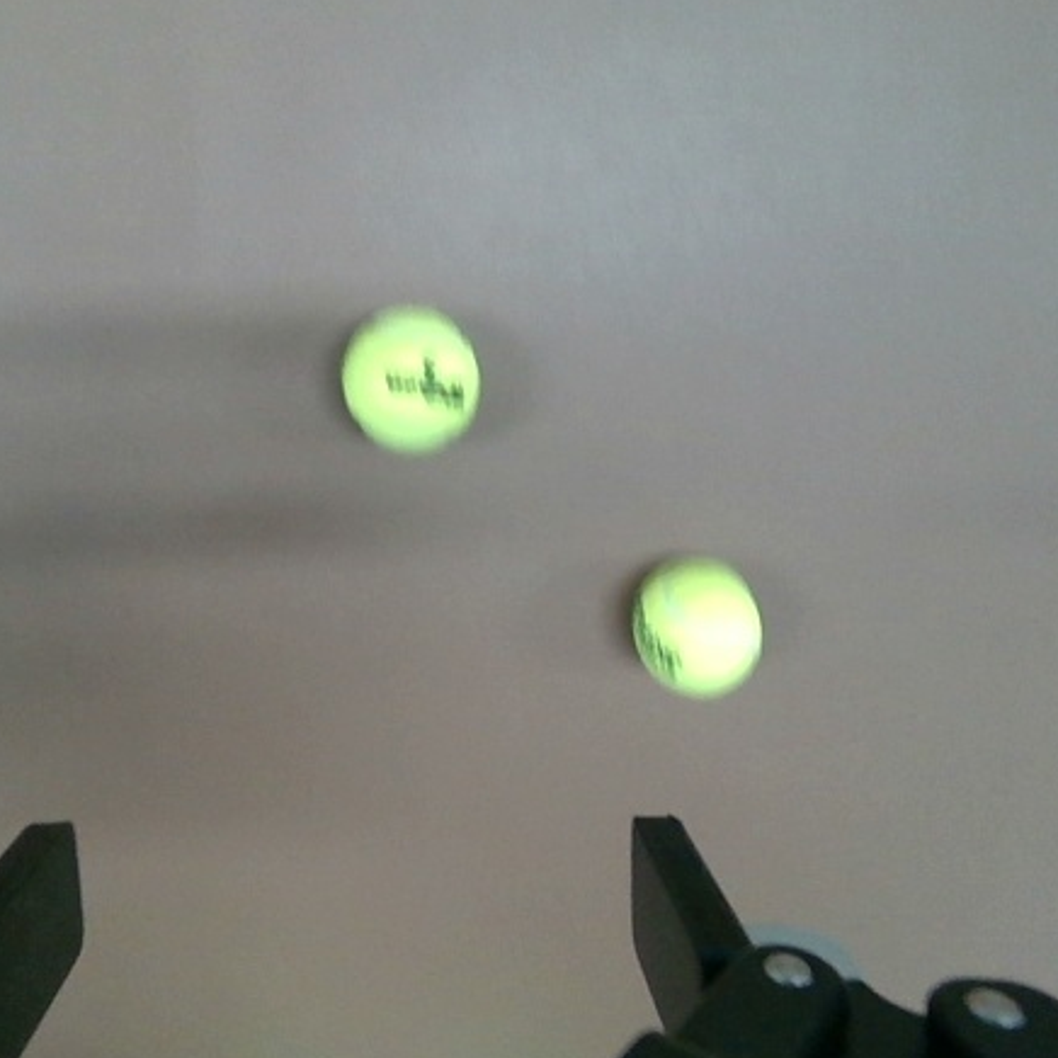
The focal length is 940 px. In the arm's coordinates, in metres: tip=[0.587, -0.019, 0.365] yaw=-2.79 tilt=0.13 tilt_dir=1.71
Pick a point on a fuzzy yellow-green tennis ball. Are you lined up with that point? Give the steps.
Fuzzy yellow-green tennis ball: at (408, 362)
Spot straight below the gripper: (410, 439)
Error right in the image ~ 0.001 m
Error up in the image ~ 0.049 m
Image right, in the arm's axes = (cos(yaw), sin(yaw)) = (cos(-2.79), sin(-2.79)) = (-0.939, -0.344)
Image up, in the arm's axes = (-sin(yaw), cos(yaw)) = (0.344, -0.939)
Move = error right * image right + error up * image up = 0.001 * (-0.939, -0.344) + 0.049 * (0.344, -0.939) = (0.016, -0.046) m
Target = tip + move = (0.587, -0.019) + (0.016, -0.046) = (0.603, -0.065) m
Distance to move = sqrt(0.016**2 + (-0.046)**2) = 0.049 m
Lined up (within 0.02 m)? 0.049 >= 0.02, so no
